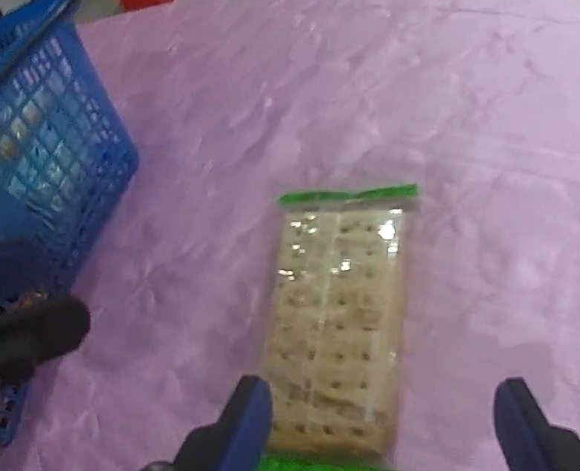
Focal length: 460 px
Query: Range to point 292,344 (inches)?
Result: around 7 inches
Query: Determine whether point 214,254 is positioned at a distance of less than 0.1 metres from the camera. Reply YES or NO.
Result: NO
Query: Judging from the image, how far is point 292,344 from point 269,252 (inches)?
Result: around 2 inches
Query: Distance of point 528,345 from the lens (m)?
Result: around 0.15 metres
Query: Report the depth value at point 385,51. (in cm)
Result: around 28 centimetres
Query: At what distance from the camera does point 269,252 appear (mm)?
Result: around 218 millimetres
